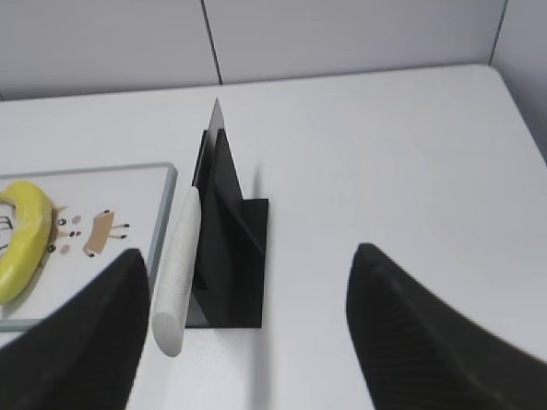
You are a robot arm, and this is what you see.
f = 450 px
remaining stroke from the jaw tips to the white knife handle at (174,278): 148 millimetres
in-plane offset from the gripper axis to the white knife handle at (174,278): left 47 millimetres and down 104 millimetres
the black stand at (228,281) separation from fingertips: 310 millimetres
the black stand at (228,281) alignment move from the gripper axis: left 16 millimetres and down 182 millimetres
